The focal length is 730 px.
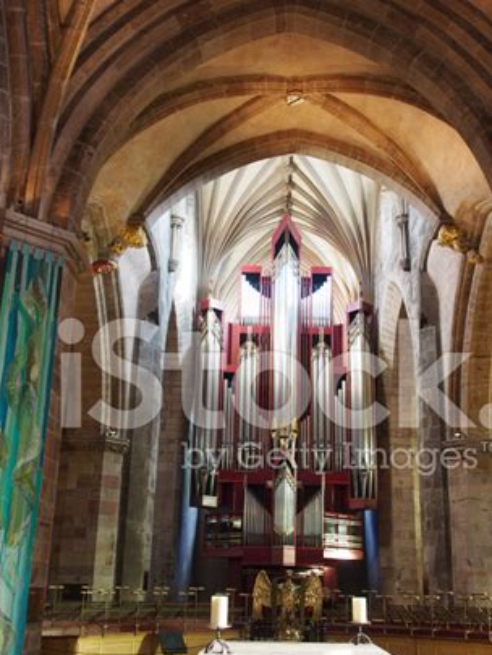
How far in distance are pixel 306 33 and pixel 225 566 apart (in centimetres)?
1627

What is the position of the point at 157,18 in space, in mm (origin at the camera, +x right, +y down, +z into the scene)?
(-1058, -3730, 9006)

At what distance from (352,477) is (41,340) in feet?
44.4

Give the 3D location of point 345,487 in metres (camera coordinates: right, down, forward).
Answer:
(2.80, 4.51, 20.16)

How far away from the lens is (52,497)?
7.56m

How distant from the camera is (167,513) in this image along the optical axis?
17591mm

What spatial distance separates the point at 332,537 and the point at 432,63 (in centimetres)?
1359

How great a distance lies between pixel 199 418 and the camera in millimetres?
20097

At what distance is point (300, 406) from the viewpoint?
69.8ft

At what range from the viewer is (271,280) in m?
23.5

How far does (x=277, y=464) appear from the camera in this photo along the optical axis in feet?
61.7

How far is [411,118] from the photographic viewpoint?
11.4m

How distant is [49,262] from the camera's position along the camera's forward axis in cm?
788

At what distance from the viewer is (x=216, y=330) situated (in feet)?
68.6

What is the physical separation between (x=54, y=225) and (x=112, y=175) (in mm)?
4077

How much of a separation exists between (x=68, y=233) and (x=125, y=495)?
7660 millimetres

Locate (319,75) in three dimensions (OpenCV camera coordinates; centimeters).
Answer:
(110, -374, 1091)

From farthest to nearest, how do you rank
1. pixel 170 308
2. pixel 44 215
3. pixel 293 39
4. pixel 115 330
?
pixel 170 308 > pixel 115 330 > pixel 293 39 > pixel 44 215

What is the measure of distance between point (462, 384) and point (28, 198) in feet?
27.4

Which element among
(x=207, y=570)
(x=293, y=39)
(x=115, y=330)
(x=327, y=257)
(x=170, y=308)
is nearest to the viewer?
(x=293, y=39)

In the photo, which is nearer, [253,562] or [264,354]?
[253,562]

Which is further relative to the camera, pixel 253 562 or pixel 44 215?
pixel 253 562

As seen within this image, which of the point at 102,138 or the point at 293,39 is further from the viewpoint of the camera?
the point at 293,39
